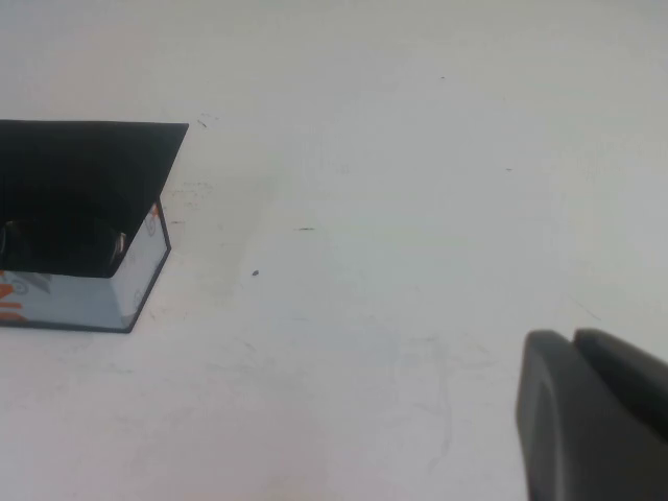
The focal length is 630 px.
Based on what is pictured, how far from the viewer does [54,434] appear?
0.269 meters

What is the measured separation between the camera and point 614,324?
29.9 cm

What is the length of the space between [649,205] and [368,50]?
0.308 m

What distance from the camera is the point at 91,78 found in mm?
549

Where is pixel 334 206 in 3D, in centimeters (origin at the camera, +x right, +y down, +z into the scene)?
(0.2, -3.6, 39.2)

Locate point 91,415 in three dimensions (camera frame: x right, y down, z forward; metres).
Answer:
(-0.104, 0.066, 0.276)

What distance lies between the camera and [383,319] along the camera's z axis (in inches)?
12.23

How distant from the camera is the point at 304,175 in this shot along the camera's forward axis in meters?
0.420

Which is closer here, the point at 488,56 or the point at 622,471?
the point at 622,471

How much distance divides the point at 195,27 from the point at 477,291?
455 millimetres

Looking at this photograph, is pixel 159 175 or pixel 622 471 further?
pixel 159 175

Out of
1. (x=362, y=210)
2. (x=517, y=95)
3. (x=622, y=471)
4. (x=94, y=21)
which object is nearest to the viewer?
(x=622, y=471)

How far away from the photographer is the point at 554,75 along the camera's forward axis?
0.525m

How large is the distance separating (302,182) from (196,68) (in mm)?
216

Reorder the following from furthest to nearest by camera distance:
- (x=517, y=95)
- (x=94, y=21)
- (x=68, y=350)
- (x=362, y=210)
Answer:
(x=94, y=21)
(x=517, y=95)
(x=362, y=210)
(x=68, y=350)

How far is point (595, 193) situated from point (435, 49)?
256 millimetres

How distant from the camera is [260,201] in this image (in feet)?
1.308

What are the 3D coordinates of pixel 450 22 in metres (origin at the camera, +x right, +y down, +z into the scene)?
(0.118, -0.241, 0.636)

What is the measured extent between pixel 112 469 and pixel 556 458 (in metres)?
0.206

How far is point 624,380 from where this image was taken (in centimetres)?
9.6

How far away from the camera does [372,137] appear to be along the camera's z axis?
45.9 centimetres

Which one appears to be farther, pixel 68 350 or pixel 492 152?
pixel 492 152
